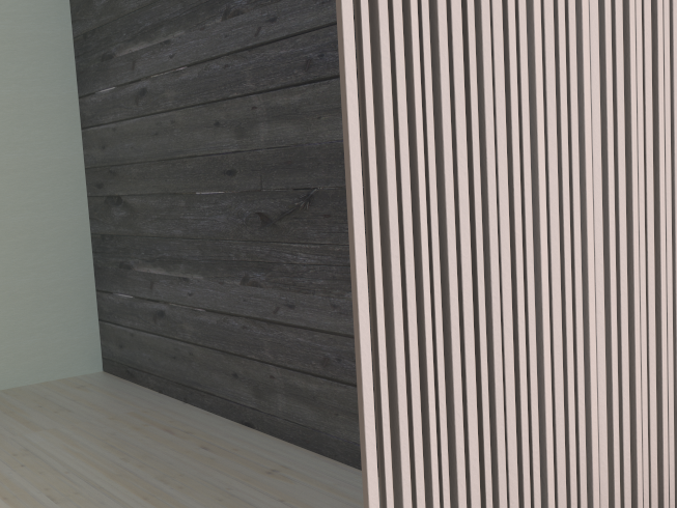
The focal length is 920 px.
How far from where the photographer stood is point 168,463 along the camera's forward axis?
321 cm

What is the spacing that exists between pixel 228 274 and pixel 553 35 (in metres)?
2.26

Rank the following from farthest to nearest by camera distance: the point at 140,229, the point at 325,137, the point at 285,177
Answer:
the point at 140,229, the point at 285,177, the point at 325,137

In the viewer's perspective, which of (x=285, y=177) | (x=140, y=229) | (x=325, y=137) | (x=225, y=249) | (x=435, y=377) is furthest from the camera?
(x=140, y=229)

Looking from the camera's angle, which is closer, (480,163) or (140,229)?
(480,163)

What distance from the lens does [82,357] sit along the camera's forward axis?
4756mm

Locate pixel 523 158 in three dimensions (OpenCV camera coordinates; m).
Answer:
(0.30, -0.16, 1.53)

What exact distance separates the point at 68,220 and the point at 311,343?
79.7 inches

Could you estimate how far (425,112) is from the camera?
55.4 inches

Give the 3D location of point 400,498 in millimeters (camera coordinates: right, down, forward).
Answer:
(96, 379, 1421)

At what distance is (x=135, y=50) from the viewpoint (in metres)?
4.09

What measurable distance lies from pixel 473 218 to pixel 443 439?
354mm

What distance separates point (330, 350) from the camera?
312 cm

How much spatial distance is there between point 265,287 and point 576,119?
1.96 meters

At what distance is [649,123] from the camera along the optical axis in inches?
67.9

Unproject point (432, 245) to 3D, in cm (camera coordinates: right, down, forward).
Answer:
(14, -1, 142)

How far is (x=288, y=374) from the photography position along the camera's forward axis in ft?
11.0

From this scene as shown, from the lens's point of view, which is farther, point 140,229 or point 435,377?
point 140,229

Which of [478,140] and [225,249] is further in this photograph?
[225,249]

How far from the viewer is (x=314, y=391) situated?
3.22 meters

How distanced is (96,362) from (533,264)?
3.67 meters

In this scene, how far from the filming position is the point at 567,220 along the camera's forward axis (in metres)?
1.60

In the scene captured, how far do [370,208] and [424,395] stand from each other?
0.32 meters
